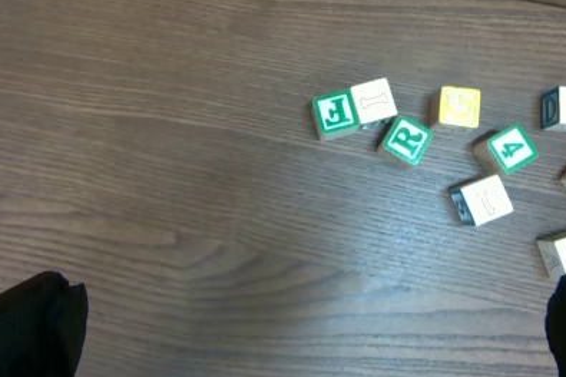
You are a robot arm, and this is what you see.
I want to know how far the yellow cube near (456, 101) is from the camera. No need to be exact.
I'd say 36cm.
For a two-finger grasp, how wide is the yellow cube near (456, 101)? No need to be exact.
About 4cm.
